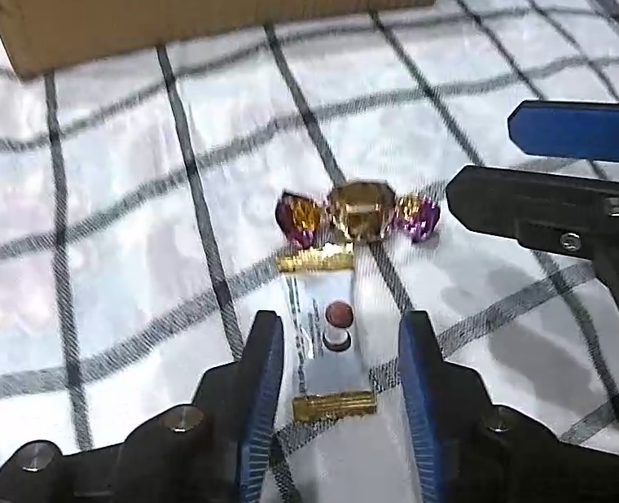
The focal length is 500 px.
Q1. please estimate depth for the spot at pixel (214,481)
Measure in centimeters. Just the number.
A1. 7

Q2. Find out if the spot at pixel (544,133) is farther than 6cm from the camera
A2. Yes.

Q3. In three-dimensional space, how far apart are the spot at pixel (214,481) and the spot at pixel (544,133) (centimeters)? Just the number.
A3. 13

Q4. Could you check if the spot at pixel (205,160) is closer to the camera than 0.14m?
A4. No.

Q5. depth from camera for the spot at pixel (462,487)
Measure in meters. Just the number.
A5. 0.07

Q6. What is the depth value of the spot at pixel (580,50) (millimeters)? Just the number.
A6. 251

